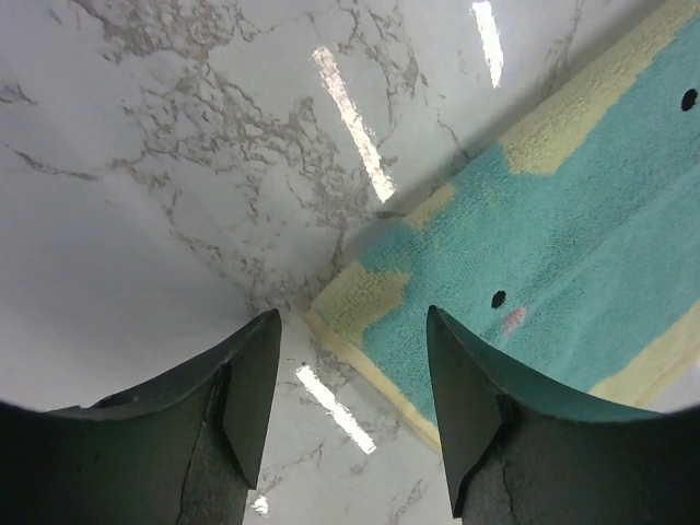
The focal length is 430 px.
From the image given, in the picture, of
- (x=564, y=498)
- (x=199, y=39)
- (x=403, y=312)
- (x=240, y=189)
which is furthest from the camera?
(x=403, y=312)

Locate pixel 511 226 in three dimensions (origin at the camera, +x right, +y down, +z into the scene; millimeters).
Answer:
(58, -14, 160)

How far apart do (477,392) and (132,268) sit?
10.2 centimetres

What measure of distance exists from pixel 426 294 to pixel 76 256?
4.44 inches

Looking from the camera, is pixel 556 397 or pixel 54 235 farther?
pixel 54 235

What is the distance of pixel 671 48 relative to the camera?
0.502ft

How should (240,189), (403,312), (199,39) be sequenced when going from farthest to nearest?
(403,312), (240,189), (199,39)

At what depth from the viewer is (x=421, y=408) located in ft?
0.650

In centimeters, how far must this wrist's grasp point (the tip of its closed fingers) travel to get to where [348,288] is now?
1.1

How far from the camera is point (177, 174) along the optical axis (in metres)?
0.120

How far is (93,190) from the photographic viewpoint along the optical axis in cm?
11.3

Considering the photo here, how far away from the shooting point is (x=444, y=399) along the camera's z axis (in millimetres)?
119

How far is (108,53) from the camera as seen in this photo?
10.2cm

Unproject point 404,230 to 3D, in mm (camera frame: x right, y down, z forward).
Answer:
(16, -11, 145)

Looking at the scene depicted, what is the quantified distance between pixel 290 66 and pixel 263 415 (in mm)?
98

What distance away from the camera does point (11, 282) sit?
4.53 inches

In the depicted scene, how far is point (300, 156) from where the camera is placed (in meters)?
0.131

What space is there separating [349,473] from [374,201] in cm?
13.7

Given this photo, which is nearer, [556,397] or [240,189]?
[556,397]

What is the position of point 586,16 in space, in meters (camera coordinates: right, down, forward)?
(0.080, -0.086, 0.148)

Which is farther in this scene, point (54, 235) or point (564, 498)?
point (54, 235)

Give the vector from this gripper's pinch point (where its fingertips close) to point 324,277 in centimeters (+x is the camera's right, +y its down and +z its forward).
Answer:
(-1.0, -1.4, 0.4)

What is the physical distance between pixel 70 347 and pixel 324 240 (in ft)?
0.278

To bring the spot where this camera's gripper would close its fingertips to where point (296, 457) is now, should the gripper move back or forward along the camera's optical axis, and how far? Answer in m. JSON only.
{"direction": "forward", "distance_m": 0.039}

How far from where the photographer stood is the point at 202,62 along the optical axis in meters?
0.110

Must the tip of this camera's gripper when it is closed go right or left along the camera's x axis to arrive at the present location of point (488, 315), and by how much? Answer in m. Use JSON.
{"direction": "right", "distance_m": 0.057}

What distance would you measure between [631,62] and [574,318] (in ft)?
0.375
